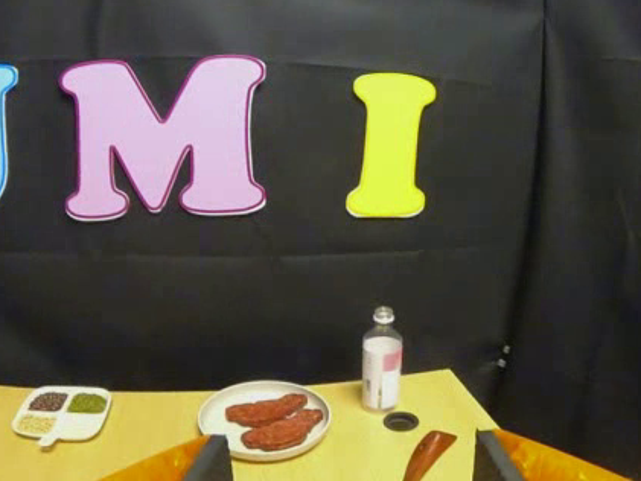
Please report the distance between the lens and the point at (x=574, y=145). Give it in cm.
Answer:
It's about 93.0 centimeters away.
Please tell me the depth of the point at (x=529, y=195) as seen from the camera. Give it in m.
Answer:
Roughly 1.029 meters.
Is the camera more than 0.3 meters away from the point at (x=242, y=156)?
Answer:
yes
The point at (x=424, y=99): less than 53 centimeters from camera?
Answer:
no
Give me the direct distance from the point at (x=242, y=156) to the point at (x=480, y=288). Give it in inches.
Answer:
Around 23.9 inches.
